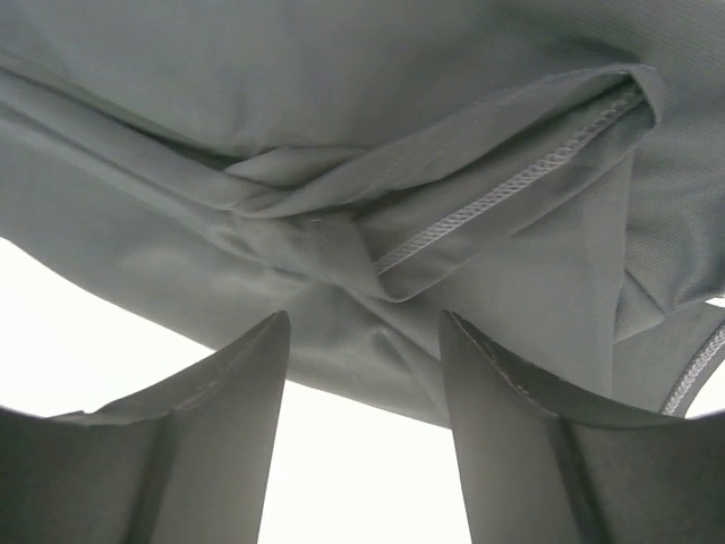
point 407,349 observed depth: 20.8 centimetres
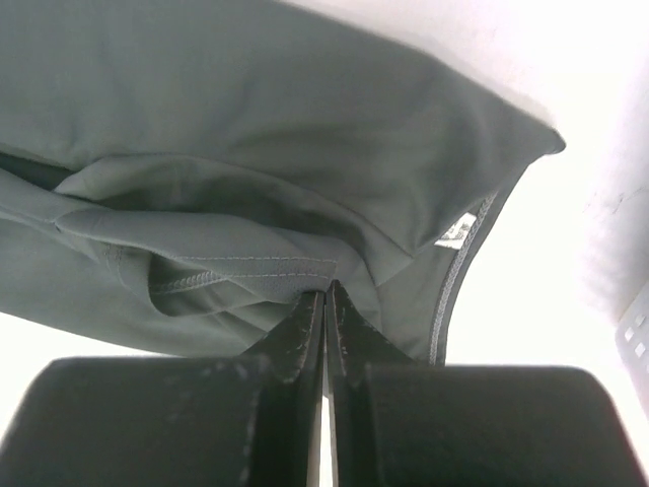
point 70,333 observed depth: 25.7 centimetres
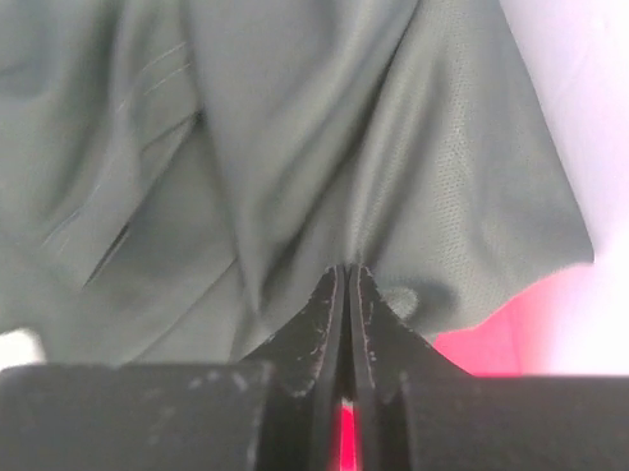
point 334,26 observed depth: 14.0 centimetres
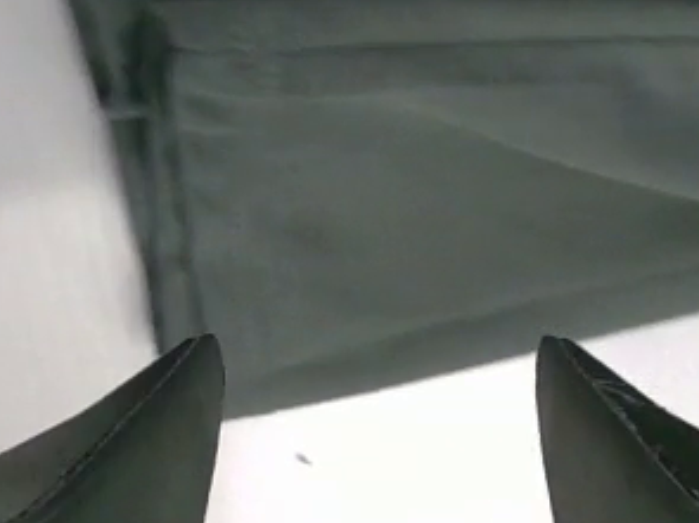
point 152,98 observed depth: 22.4 centimetres
